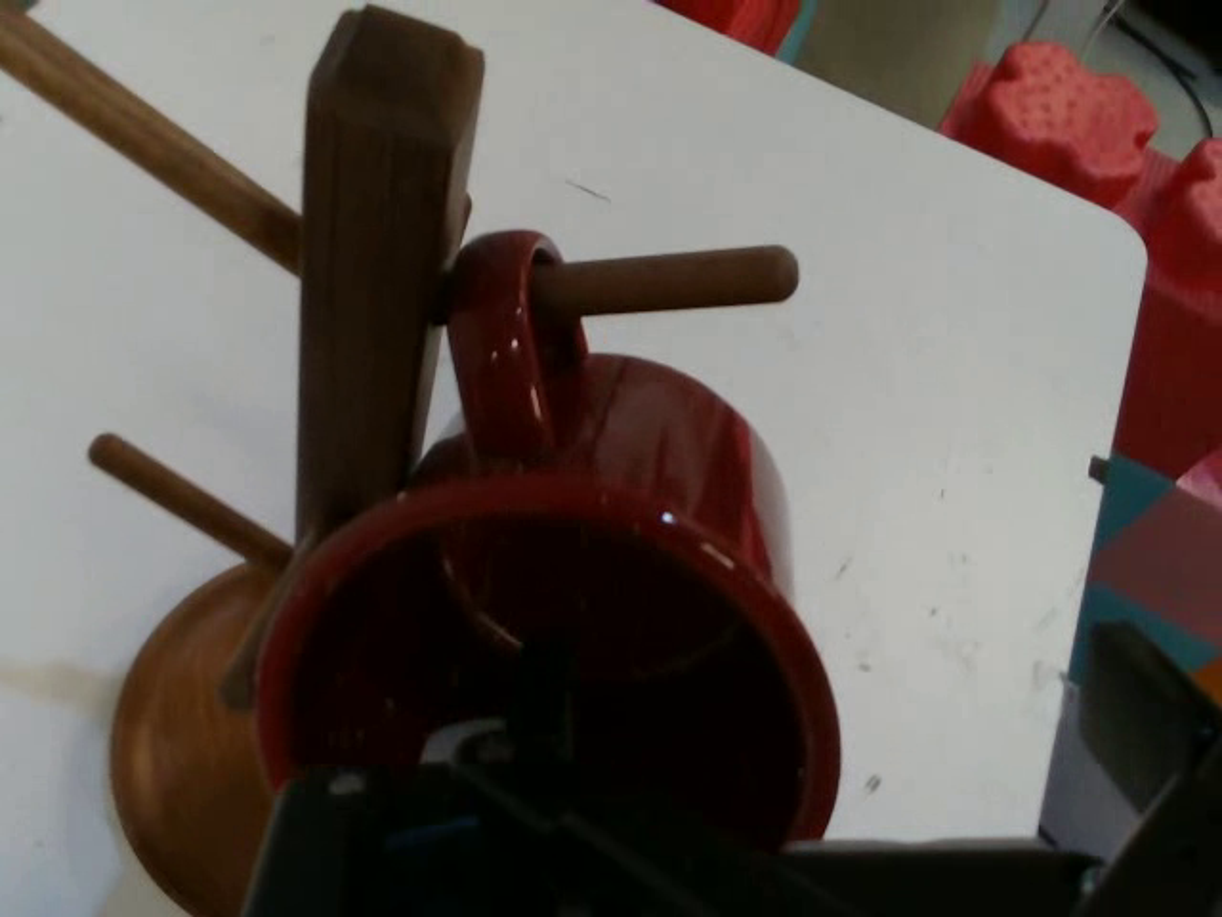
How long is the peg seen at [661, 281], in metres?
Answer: 0.043 metres
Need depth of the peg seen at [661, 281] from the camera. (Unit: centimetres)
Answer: 18.5 centimetres
